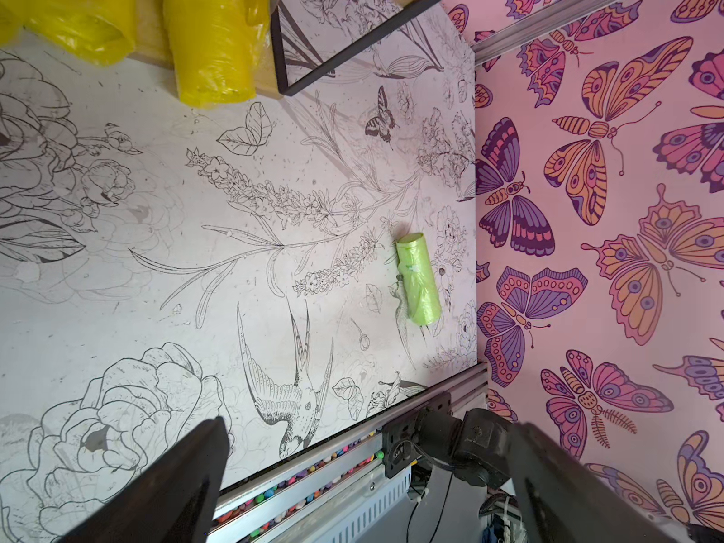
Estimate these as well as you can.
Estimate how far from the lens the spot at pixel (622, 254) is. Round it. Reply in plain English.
The camera depth at the spot at pixel (622, 254) is 23 inches.
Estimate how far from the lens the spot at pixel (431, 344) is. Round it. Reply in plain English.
The camera depth at the spot at pixel (431, 344) is 22 inches.
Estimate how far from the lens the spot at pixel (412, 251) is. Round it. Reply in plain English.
The camera depth at the spot at pixel (412, 251) is 18 inches.
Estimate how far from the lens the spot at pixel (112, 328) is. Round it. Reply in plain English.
The camera depth at the spot at pixel (112, 328) is 9 inches.
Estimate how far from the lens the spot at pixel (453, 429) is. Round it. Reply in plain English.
The camera depth at the spot at pixel (453, 429) is 18 inches.
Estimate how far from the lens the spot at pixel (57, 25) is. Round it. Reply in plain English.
The camera depth at the spot at pixel (57, 25) is 7 inches.
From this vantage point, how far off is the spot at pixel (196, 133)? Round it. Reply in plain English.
In camera coordinates, the spot at pixel (196, 133) has a depth of 11 inches.
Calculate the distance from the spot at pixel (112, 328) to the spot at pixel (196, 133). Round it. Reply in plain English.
Straight-line distance, the spot at pixel (112, 328) to the spot at pixel (196, 133): 6 inches.
